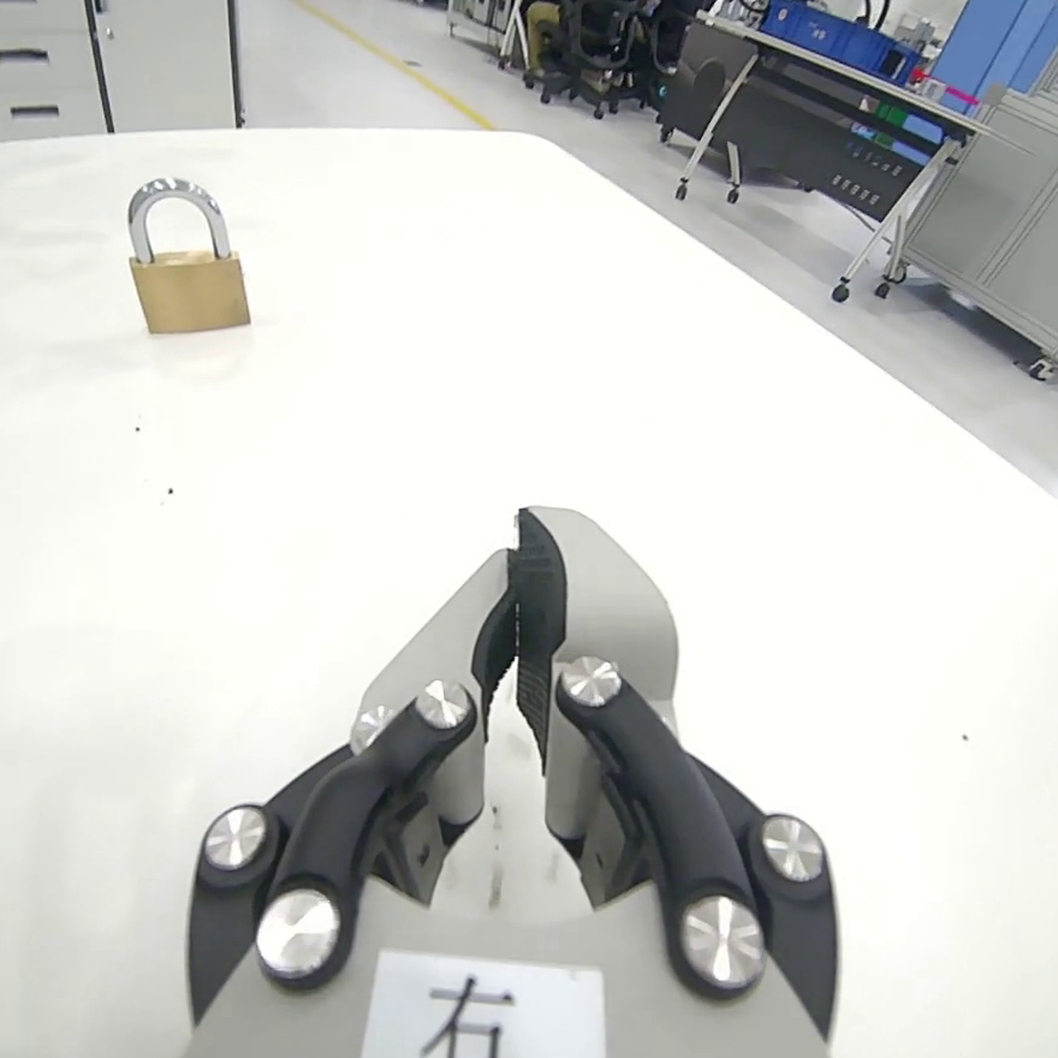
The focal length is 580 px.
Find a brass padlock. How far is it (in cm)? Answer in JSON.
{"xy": [185, 290], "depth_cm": 25.0}
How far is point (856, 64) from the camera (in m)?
2.166
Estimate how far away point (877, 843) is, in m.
0.160
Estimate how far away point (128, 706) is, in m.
0.154
